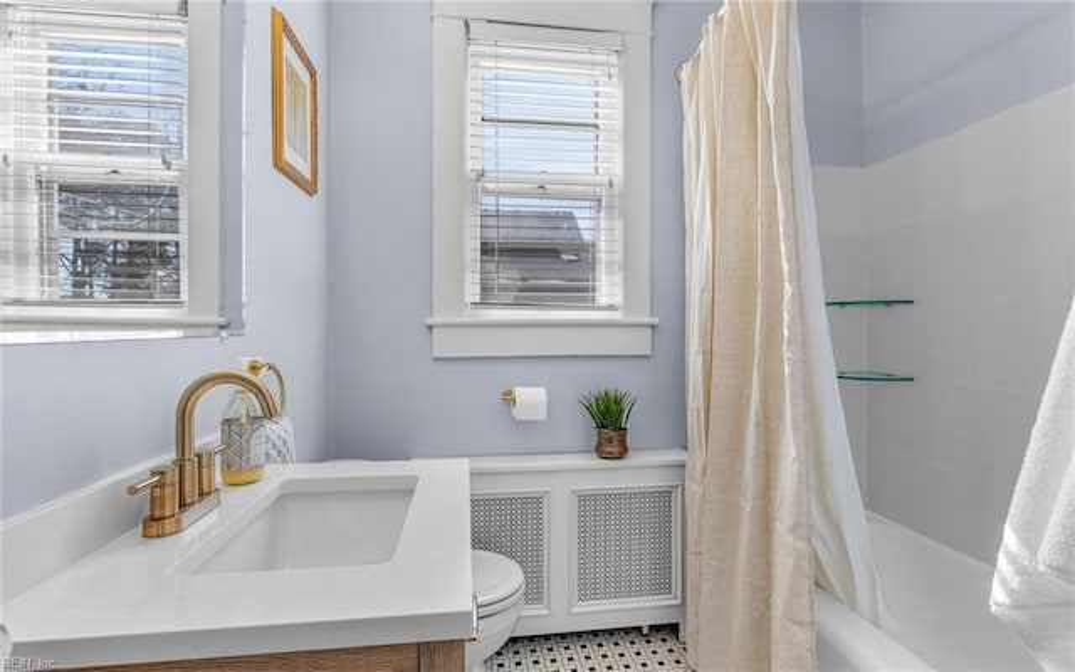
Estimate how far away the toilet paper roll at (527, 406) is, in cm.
179.0
